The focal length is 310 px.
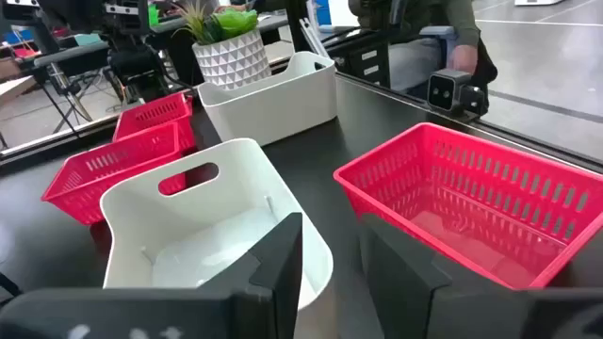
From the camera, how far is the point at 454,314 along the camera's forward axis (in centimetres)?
5.0

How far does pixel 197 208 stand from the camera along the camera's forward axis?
1.070 feet

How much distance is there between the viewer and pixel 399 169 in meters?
0.317

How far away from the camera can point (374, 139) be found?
1.512 feet

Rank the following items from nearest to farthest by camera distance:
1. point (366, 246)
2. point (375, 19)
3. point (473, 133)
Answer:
1. point (366, 246)
2. point (473, 133)
3. point (375, 19)

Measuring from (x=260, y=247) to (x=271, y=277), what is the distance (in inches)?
0.62

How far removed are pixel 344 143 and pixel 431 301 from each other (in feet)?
1.382

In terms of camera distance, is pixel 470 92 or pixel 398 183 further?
pixel 470 92

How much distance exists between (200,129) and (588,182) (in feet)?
1.900

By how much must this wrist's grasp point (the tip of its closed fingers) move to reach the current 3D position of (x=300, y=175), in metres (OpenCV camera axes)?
(-0.016, -0.014, 0.319)

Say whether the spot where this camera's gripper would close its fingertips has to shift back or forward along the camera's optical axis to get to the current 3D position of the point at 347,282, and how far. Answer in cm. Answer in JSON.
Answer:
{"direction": "forward", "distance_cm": 17.3}

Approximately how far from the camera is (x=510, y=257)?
0.257 metres

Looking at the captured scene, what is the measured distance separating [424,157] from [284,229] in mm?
277

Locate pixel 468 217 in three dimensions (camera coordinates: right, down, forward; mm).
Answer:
(160, 45, 296)

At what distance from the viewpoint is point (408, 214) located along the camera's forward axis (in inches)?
12.52

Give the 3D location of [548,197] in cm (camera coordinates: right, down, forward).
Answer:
(19.7, 2.0, 24.3)

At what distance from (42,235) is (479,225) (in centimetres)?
56.3

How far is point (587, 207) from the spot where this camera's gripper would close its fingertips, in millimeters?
229

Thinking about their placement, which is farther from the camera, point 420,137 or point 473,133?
point 473,133

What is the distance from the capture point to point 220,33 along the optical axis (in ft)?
1.972

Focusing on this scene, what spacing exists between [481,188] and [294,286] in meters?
0.273

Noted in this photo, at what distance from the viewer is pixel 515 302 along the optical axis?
0.038 metres

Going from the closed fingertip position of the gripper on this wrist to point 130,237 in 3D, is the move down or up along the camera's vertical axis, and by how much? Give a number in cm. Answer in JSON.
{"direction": "down", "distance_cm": 4.3}

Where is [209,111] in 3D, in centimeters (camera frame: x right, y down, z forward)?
(-14.3, -9.2, 46.1)

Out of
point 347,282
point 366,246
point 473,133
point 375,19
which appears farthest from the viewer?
point 375,19

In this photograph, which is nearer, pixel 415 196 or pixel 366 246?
pixel 366 246

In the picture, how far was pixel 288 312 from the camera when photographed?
73 mm
